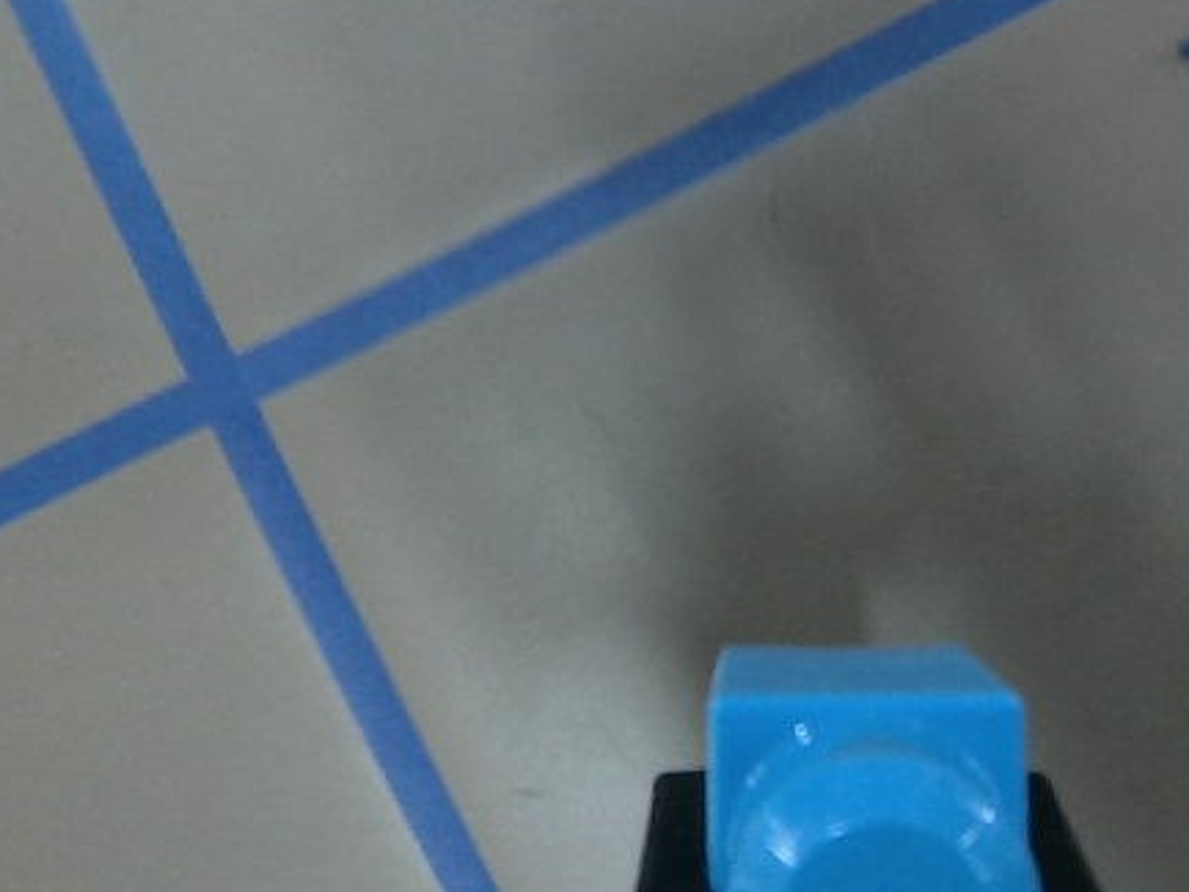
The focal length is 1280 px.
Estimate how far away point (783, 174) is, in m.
0.23
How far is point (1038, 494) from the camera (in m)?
0.23
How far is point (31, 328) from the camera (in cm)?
23.3
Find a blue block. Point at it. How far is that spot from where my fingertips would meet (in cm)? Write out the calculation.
Where the fingertips would meet: pixel (865, 845), depth: about 16.0 cm
Blue block: pixel (873, 865), depth: about 11.9 cm
Ahead = object depth - fingertip depth = 11.9 - 16.0 = -4.1 cm
Right of the fingertips: about -0.3 cm
Down from the fingertips: about -1.3 cm
Total distance = sqrt(ahead^2 + right^2 + down^2) = sqrt((-4.1)^2 + (-0.3)^2 + (-1.3)^2) = 4.3 cm
